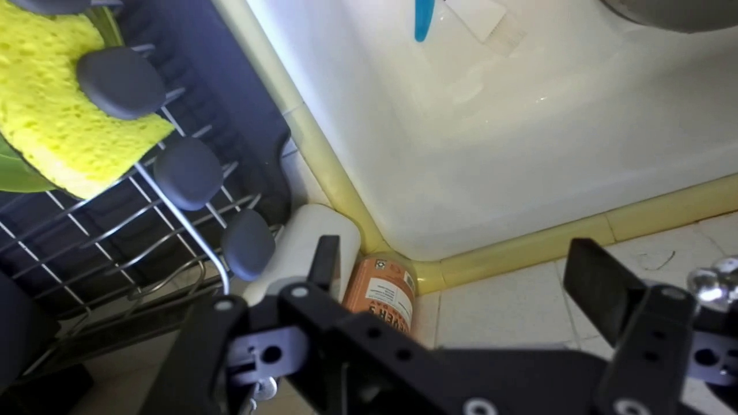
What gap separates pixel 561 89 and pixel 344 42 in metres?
0.238

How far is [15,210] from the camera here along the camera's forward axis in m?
0.407

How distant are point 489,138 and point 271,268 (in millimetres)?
307

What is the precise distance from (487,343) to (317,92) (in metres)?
0.252

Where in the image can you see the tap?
(715,285)

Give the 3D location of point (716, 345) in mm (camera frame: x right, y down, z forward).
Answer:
(90, 36, 110)

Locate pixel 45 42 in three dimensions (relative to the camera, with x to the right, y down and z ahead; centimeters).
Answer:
(-16.1, -8.3, 20.9)

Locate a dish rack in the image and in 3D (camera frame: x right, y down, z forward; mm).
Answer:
(189,172), at (-109, -22, 253)

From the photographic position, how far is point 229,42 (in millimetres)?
313

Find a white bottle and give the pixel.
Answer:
(328, 230)

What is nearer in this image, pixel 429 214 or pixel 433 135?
pixel 429 214

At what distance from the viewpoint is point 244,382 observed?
11.1cm

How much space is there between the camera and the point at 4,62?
19.2 centimetres

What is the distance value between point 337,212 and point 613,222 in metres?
0.239

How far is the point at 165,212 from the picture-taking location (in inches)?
14.71

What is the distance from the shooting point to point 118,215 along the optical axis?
38.7 cm

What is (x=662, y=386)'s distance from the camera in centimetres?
7.5

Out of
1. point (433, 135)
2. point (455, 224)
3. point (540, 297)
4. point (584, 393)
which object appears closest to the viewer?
point (584, 393)

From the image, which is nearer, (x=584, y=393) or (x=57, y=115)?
(x=584, y=393)

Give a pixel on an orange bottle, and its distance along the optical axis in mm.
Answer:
[383, 290], 353 mm

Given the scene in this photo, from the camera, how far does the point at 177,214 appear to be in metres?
0.268
